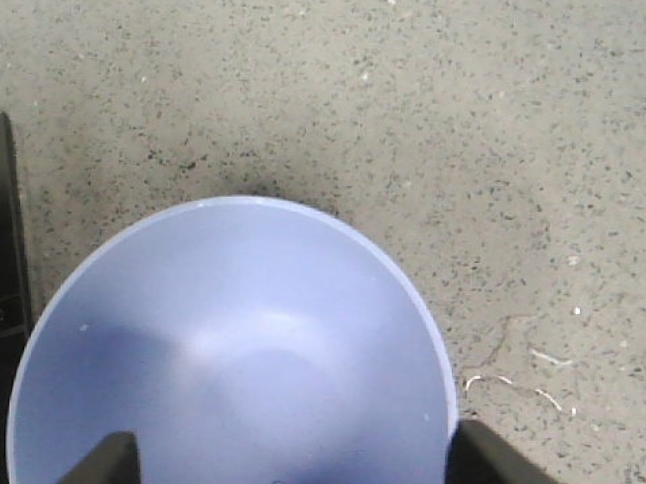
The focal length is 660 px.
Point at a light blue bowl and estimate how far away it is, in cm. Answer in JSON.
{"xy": [239, 329], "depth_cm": 28.6}
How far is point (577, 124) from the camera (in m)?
0.29
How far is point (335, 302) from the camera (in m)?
0.27
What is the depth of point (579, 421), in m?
0.26
